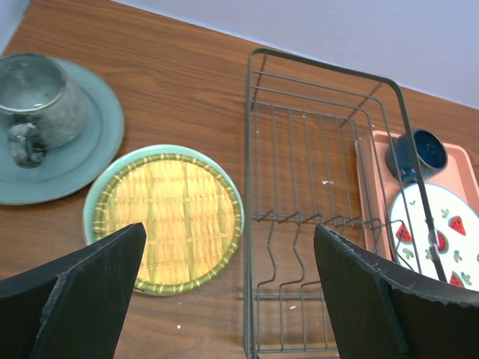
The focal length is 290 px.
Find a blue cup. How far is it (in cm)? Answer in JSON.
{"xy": [431, 151], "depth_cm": 49.4}
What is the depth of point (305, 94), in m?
0.554
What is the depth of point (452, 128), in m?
0.639
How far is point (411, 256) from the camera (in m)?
0.446
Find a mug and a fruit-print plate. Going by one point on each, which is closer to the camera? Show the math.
Mug: at (42, 102), depth: about 32.2 cm
Fruit-print plate: at (456, 222), depth: about 49.9 cm
Compare the depths: 32.2 < 49.9
Answer: mug
